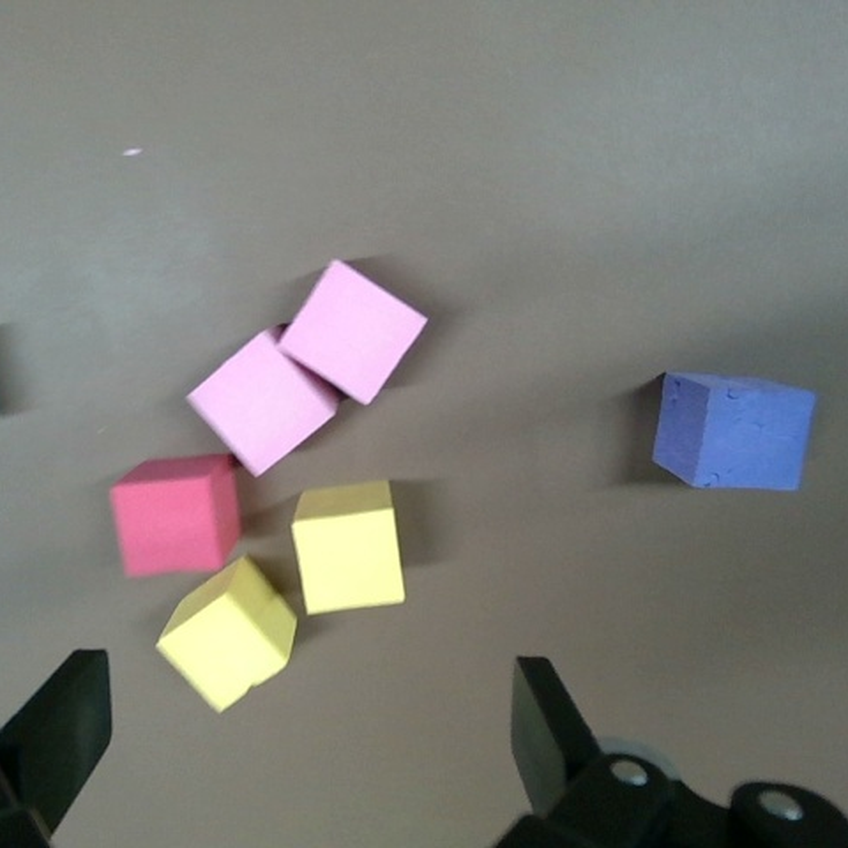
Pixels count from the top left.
Suppose the yellow block at pixel <230, 635> were carried across to the other side of the gripper. Would the gripper then be to the right of it, as the camera sees it?
(A) yes (B) no
(B) no
Suppose the yellow block at pixel <230, 635> gets nudged to the left in the picture; would it end up more centred?
(A) yes (B) no
(B) no
If a bug swapped left and right in a detector, which object would it wrongly call the right one, the darker pink block at pixel <175, 507> or the purple block at pixel <352, 331>?
(A) the purple block (B) the darker pink block
(B) the darker pink block
If the gripper drifted off the darker pink block at pixel <175, 507> and ended up over the purple block at pixel <352, 331>, which way did it drift, left or right?
(A) right (B) left
(A) right
